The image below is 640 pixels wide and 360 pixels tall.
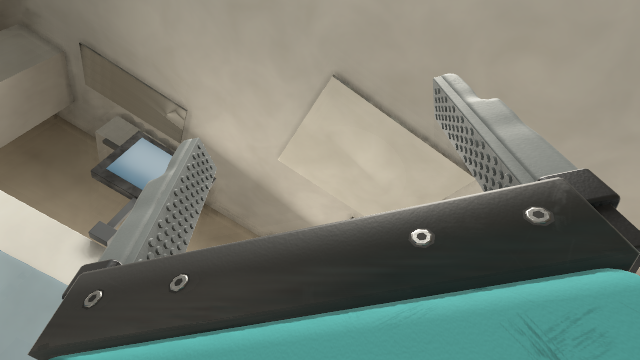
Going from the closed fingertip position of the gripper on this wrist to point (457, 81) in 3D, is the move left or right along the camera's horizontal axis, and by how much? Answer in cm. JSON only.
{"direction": "right", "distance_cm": 5.8}

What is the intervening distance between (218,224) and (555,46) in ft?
10.280

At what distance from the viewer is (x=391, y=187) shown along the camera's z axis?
89.44 inches

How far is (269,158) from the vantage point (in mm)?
2559

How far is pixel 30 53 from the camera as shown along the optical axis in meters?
2.359

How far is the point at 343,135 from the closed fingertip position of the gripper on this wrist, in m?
1.961

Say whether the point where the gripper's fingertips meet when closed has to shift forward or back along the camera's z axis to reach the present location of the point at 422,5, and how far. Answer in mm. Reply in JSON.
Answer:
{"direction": "forward", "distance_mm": 1293}

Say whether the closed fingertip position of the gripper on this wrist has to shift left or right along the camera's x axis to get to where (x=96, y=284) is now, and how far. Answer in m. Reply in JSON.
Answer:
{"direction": "left", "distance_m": 0.049}

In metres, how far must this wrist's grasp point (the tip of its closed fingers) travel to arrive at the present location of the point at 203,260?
0.095

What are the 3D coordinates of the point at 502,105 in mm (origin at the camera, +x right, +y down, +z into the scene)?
(62, -25, 107)

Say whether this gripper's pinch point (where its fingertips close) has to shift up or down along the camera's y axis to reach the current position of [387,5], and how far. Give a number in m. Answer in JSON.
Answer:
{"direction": "up", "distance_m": 0.803}

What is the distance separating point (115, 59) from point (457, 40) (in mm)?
2370

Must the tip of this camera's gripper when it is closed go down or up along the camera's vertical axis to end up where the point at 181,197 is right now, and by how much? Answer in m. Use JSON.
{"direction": "down", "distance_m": 0.032}

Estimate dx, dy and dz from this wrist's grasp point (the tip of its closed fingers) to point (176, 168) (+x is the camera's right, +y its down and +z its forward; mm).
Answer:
(-58, 21, -18)

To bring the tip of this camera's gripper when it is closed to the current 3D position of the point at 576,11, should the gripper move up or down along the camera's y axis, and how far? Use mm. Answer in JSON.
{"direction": "up", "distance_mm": 658}

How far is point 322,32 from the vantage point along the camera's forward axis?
1688 millimetres

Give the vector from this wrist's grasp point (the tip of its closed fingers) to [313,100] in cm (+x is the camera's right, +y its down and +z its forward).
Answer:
(-3.9, -48.4, 186.4)

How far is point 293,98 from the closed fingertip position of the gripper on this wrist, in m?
1.981

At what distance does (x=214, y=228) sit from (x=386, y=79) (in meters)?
2.456

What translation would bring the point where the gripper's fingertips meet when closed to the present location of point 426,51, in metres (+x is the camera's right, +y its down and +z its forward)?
(0.537, -0.619, 1.426)
